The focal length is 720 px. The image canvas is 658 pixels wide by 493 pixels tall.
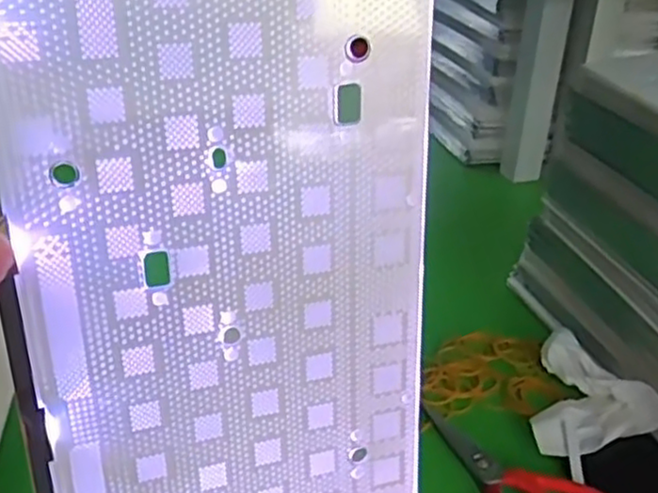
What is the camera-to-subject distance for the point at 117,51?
0.184 metres

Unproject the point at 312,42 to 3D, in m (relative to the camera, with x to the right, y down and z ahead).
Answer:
(-0.004, -0.056, 0.200)

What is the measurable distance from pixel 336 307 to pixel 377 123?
60 millimetres

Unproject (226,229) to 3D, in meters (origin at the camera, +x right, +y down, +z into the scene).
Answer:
(-0.030, -0.005, 0.211)

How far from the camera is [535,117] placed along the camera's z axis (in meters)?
0.924

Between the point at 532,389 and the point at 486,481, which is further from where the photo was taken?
the point at 532,389

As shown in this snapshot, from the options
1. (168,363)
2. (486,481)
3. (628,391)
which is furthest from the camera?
(628,391)

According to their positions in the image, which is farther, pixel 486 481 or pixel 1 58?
pixel 486 481

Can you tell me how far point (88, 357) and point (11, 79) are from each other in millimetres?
80

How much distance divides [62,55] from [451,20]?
2.931ft

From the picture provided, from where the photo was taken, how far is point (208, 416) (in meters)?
0.230

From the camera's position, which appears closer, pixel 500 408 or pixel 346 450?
pixel 346 450

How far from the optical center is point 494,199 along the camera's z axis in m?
0.975

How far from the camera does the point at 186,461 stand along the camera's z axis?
0.232 m

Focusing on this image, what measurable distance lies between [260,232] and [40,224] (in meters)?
0.061

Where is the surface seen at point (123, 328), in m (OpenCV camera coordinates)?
(-0.060, 0.024, 0.210)

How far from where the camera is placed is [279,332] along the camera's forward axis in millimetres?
229

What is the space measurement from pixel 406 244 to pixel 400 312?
2.5 centimetres

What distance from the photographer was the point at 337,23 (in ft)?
0.655

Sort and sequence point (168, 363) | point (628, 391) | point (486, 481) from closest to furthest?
point (168, 363) < point (486, 481) < point (628, 391)

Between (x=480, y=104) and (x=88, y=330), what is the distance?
2.859 feet

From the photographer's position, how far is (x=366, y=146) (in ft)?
0.707

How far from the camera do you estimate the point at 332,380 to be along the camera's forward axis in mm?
241
